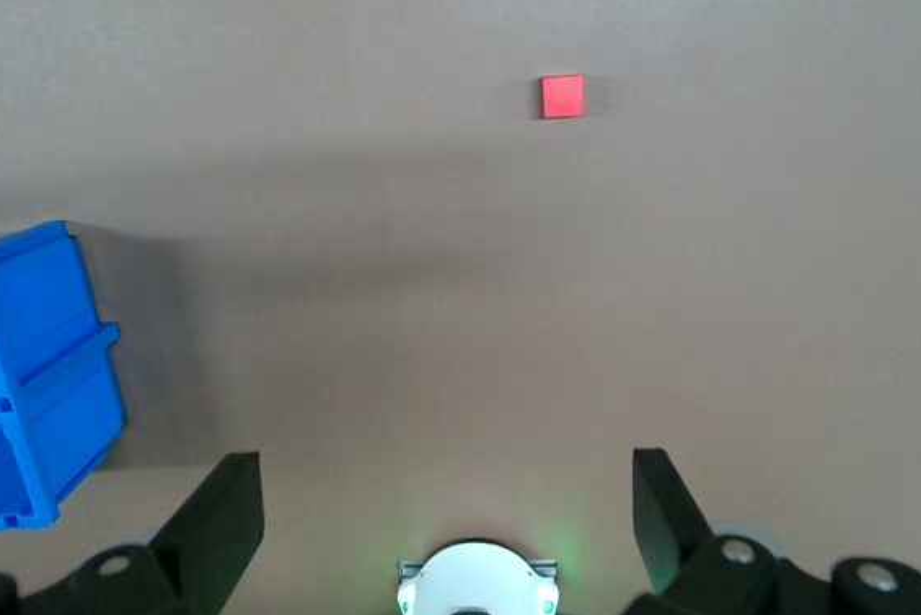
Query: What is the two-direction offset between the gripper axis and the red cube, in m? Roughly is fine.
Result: right by 0.08 metres / up by 0.13 metres
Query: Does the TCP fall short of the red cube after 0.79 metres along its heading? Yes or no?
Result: no
